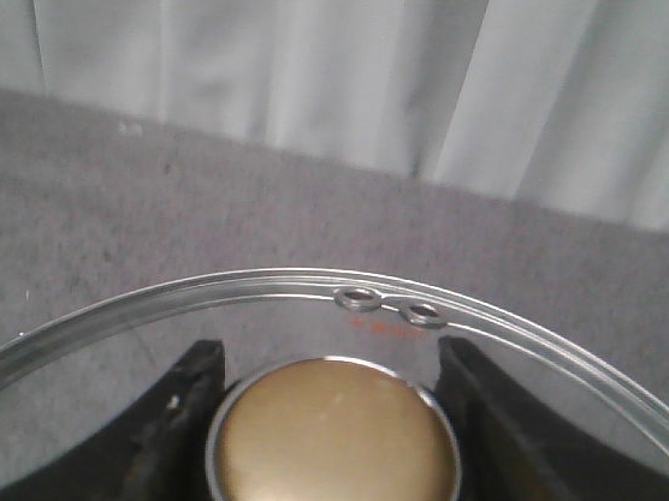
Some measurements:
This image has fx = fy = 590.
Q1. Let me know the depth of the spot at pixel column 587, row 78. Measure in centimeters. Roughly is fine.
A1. I'd estimate 49cm.

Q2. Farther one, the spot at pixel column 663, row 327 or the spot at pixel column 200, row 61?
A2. The spot at pixel column 200, row 61 is farther.

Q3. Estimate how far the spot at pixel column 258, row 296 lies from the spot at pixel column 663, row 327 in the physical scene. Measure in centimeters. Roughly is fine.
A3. roughly 33cm

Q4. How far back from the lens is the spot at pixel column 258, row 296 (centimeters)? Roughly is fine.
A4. I'd say 21cm.

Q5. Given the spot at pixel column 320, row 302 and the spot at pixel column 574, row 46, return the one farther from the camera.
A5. The spot at pixel column 574, row 46 is the farther one.

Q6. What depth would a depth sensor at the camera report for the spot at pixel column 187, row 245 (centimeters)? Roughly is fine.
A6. It's about 42cm away.

